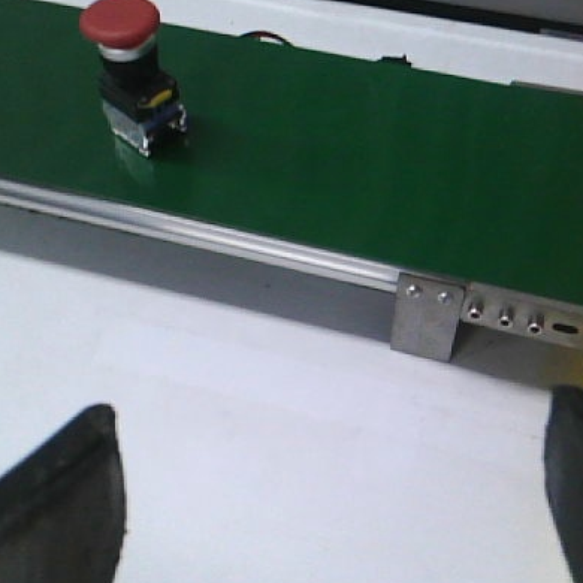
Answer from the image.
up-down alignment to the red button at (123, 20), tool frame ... 5.0 cm up
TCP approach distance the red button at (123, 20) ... 27.4 cm
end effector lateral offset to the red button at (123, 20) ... 10.2 cm to the left
